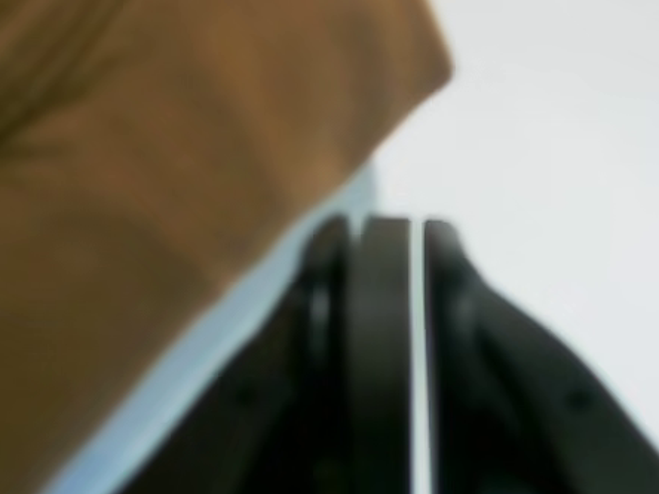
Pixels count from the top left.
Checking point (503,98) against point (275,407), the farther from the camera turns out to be point (503,98).
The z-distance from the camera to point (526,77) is twenty-three centimetres.
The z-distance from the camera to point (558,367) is nine centimetres.
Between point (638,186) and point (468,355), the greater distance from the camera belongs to point (638,186).
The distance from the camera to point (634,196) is twenty-four centimetres.
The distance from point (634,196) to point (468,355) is seventeen centimetres.
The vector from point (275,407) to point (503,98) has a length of sixteen centimetres.
